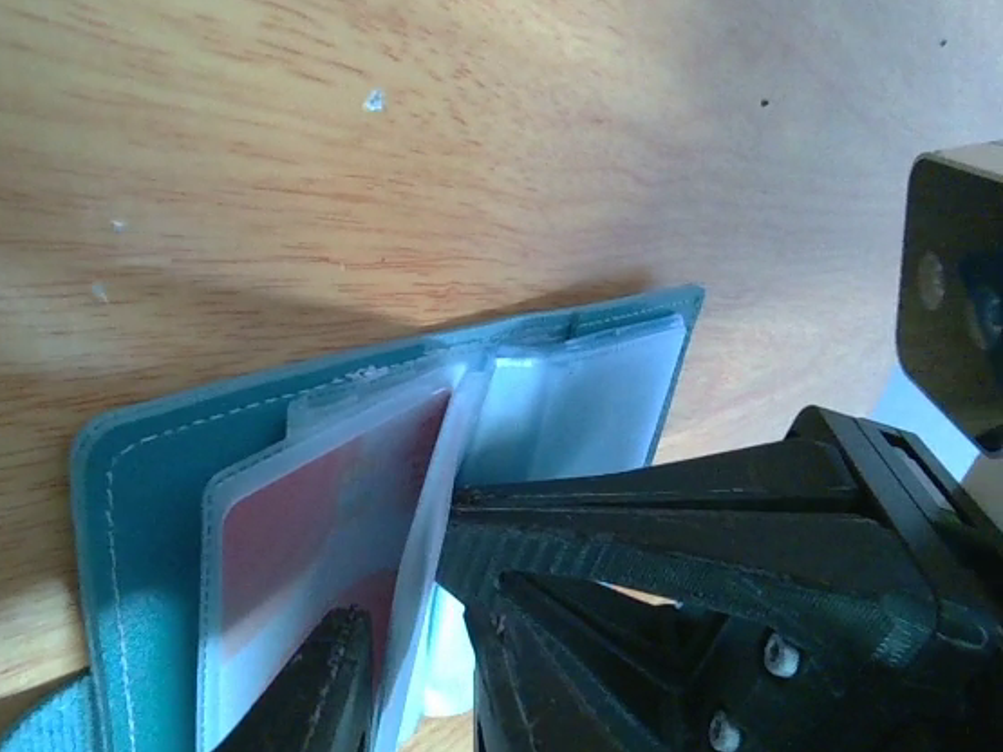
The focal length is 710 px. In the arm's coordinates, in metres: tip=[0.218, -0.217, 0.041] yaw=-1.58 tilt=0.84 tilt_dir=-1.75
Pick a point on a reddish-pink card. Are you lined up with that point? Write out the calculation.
Reddish-pink card: pixel (299, 512)
Where the gripper would land, going straight down: (312, 559)
Gap right in the picture ≈ 0.000 m
Gap up in the picture ≈ 0.010 m
Picture right, in the arm's axes = (cos(yaw), sin(yaw)) = (cos(-1.58), sin(-1.58)) = (-0.009, -1.000)
Picture up, in the arm's axes = (-sin(yaw), cos(yaw)) = (1.000, -0.009)
Move = gap right × picture right + gap up × picture up = 0.000 × (-0.009, -1.000) + 0.010 × (1.000, -0.009) = (0.010, 0.000) m
Goal = tip + move = (0.218, -0.217) + (0.010, 0.000) = (0.228, -0.217) m
Distance to move = √(0.010² + 0.000²) = 0.010 m
Lined up (within 0.02 m)? 0.010 < 0.02, so yes
